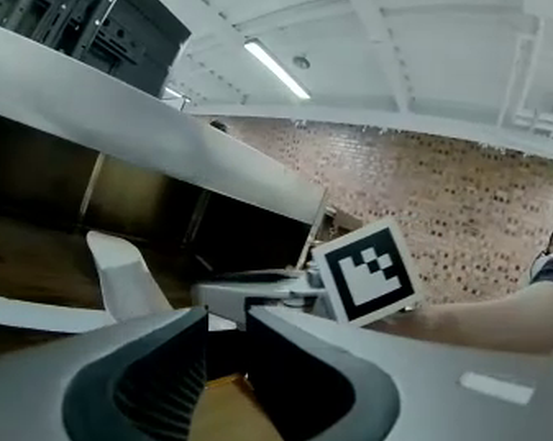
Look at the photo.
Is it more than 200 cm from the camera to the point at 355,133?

Yes.

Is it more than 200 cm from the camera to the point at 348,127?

Yes.

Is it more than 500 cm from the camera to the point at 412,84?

No.

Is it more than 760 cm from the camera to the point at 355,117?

No.

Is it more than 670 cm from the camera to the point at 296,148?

No.

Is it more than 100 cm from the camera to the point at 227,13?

Yes.

